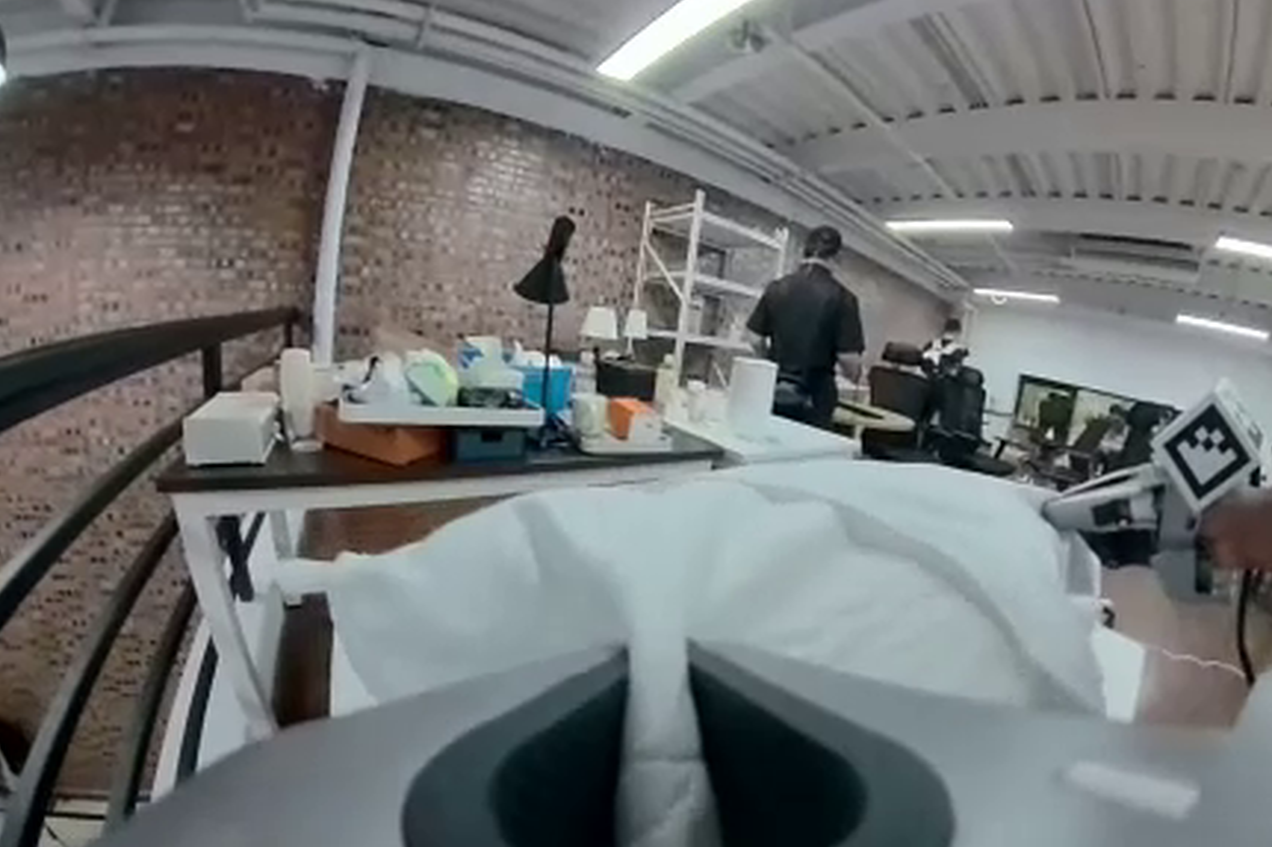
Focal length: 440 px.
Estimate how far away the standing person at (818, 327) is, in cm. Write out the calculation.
Real size ≈ 43.0 cm
Endpoints: (764, 343), (861, 316)
Size in the image = √((861 − 764)² + (343 − 316)²) = 101 px
Distance from the camera = focal length × real size ÷ size in the image = 440 × 43.0 ÷ 101 = 187.3 cm
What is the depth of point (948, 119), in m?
2.486
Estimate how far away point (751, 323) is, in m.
2.036
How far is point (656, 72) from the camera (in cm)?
260.3
